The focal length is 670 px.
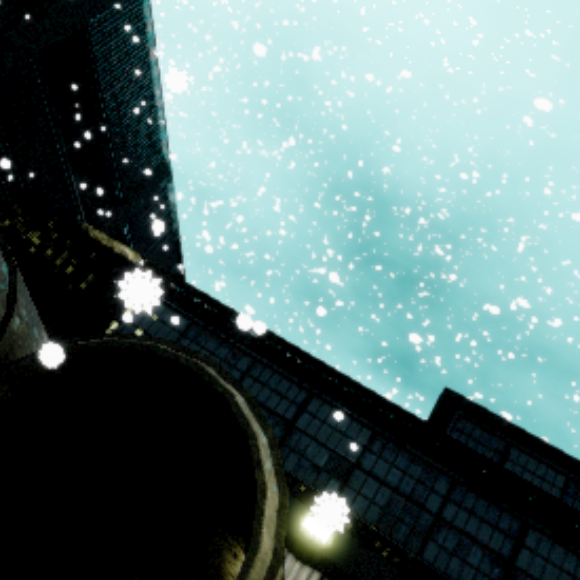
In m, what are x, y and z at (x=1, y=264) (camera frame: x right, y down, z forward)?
(-1.96, -0.19, 4.49)

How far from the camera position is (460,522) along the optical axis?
11073 millimetres

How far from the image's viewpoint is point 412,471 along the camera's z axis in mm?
11485

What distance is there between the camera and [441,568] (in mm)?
10669

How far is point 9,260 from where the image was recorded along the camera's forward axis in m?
4.58

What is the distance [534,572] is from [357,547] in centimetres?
264

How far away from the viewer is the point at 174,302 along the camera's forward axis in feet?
42.5

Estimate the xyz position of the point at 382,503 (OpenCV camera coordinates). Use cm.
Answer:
(143, 329, 1117)

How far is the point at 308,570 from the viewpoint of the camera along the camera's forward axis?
34.2 feet

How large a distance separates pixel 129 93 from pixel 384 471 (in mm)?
14361

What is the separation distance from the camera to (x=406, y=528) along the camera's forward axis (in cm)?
1098

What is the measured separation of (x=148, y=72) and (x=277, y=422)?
44.2ft

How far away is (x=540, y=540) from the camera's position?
1097cm

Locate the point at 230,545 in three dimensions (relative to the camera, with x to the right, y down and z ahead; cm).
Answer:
(-56, 229, 644)

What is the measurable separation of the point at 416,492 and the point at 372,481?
71 cm

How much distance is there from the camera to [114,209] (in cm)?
2262
